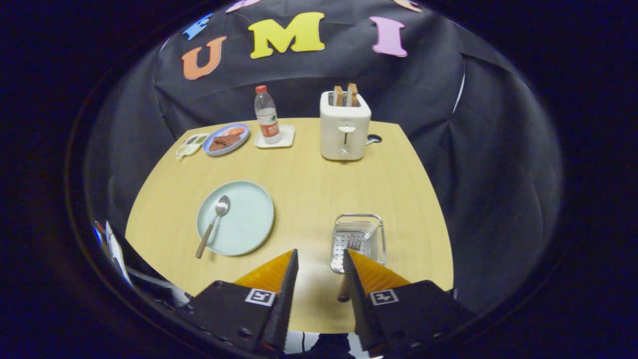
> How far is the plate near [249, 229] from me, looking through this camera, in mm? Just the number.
310
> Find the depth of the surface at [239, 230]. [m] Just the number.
0.306
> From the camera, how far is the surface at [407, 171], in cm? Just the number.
42.8
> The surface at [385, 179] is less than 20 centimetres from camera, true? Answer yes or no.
No
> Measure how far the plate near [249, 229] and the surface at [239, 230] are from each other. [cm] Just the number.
2.7
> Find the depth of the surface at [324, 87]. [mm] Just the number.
604
